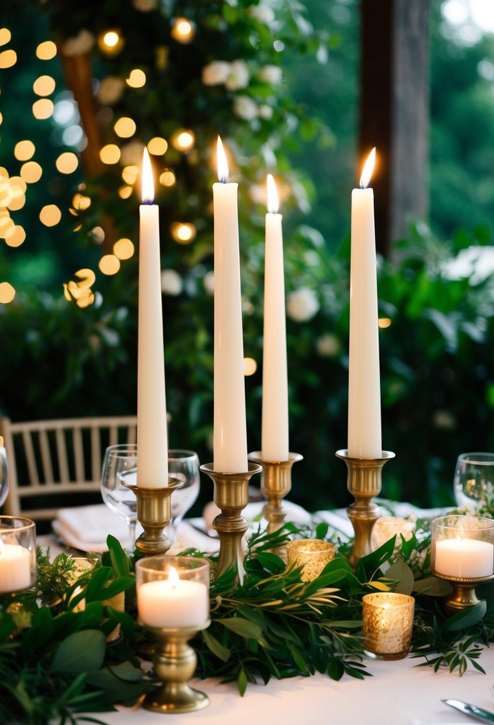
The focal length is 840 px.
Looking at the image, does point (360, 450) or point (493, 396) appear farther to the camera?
point (493, 396)

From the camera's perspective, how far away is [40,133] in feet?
20.7

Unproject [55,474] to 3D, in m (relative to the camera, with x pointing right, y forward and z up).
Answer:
(-0.68, 3.00, -0.40)

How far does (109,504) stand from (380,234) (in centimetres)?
198

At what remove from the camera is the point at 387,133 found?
2.89m

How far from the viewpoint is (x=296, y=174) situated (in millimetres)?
3293

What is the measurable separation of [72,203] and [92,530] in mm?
1455

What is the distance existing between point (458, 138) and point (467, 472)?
7.27m

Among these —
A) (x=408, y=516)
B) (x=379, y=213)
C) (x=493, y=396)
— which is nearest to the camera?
(x=408, y=516)

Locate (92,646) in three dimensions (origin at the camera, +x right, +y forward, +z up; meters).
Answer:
(-0.15, 0.82, -0.28)

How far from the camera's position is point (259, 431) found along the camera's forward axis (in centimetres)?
284

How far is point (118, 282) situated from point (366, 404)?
1.81 metres

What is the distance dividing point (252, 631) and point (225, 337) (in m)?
0.31

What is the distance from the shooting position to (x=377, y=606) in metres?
0.92

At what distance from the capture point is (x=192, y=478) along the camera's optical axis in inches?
52.4

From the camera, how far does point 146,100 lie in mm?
2748

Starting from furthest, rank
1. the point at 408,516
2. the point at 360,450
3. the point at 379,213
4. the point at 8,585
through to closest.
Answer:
the point at 379,213, the point at 408,516, the point at 360,450, the point at 8,585

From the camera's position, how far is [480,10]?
20.1ft

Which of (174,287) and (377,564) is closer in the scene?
(377,564)

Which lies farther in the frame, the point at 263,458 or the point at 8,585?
the point at 263,458

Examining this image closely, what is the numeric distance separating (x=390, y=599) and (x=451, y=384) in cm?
184

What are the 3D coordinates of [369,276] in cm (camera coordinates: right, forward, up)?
(15, 102, 10)

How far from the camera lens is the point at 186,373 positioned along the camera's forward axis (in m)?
2.81
